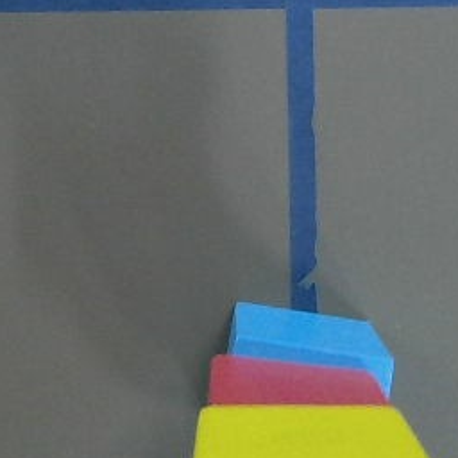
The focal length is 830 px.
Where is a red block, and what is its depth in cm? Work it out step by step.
Position in the image: (242, 380)
Opposite edges: (212, 379), (376, 381)
Size in pixels = √((376 - 212)² + (381 - 379)²) = 164 px
Physical size ≈ 5.1 cm
Distance = focal length · physical size / size in pixels = 830 · 5.1 / 164 = 25.8 cm
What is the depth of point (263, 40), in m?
0.302
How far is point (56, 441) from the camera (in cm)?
30.3
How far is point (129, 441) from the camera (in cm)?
30.4
